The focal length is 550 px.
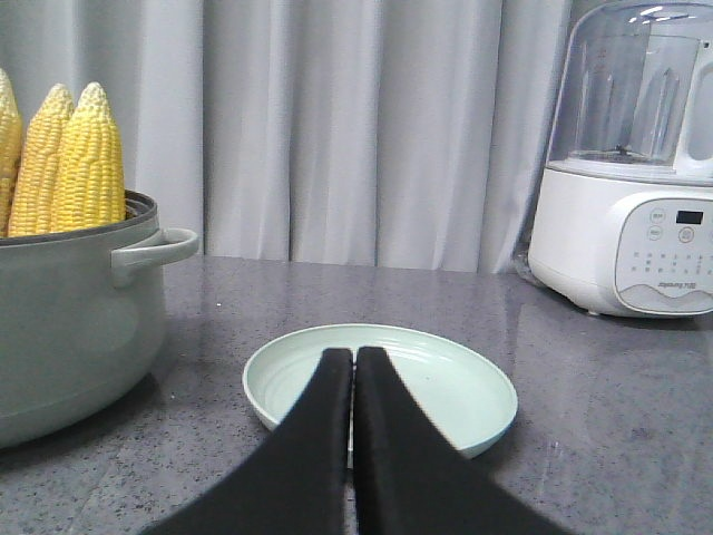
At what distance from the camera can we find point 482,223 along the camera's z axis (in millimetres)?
808

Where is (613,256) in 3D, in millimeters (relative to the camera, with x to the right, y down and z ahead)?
(285, 7, 613)

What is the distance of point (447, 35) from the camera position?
73.9 cm

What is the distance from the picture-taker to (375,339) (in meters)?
0.496

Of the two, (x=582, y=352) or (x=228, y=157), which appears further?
(x=228, y=157)

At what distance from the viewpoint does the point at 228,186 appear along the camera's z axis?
79.6cm

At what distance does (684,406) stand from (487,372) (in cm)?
16.4

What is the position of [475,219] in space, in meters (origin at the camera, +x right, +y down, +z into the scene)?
(0.174, -0.046, 0.802)

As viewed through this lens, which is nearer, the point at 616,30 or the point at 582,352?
the point at 582,352

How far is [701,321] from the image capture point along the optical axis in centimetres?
64.8

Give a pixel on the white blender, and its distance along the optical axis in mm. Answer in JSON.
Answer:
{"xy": [637, 223], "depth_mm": 595}

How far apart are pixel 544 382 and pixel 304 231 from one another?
438 mm

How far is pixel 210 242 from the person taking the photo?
2.650 feet

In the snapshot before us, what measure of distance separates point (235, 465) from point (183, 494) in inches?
1.42

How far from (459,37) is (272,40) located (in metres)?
0.249

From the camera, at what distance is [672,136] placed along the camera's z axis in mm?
653

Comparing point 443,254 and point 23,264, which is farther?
point 443,254

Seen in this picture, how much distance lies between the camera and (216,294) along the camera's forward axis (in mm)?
641
